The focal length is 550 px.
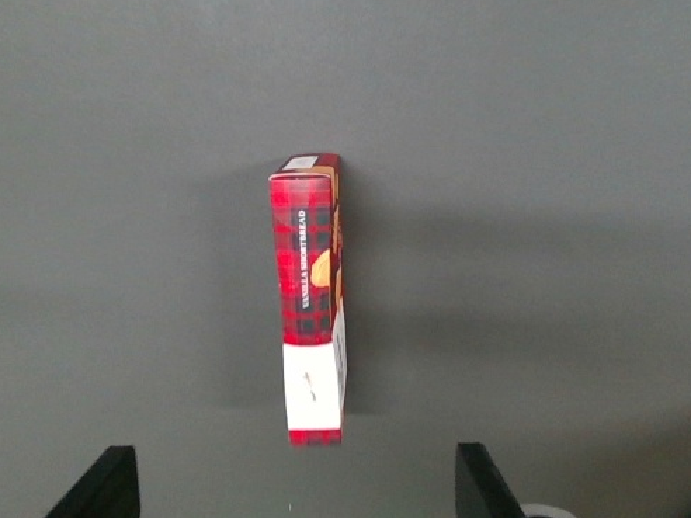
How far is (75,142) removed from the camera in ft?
1.47

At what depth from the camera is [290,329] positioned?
378mm

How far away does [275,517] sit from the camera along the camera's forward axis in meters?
0.57

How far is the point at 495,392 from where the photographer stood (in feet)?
1.69

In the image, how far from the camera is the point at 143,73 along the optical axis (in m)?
0.43

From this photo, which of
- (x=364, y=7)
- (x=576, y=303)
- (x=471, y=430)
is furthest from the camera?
(x=471, y=430)

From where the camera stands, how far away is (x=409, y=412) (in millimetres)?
523

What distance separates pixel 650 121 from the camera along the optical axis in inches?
17.16

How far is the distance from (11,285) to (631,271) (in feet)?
1.82

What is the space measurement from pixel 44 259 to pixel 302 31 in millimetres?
301

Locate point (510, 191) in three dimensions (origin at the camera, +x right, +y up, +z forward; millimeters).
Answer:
(136, 56, 455)

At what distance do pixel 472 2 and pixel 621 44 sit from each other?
118 mm

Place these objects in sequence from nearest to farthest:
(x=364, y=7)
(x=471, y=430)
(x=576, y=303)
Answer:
(x=364, y=7)
(x=576, y=303)
(x=471, y=430)

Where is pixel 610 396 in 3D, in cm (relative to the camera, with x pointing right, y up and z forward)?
(24.9, -13.0, 51.4)

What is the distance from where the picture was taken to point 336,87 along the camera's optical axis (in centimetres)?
43.1

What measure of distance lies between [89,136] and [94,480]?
0.39 meters

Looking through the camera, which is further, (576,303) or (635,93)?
(576,303)

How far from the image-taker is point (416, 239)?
46.9 cm

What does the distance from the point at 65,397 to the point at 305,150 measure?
341 millimetres

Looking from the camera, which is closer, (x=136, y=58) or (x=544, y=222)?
(x=136, y=58)

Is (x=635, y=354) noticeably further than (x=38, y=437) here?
No

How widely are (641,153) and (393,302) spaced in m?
0.23

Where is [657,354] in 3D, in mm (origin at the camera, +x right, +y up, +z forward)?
(285, -87, 499)
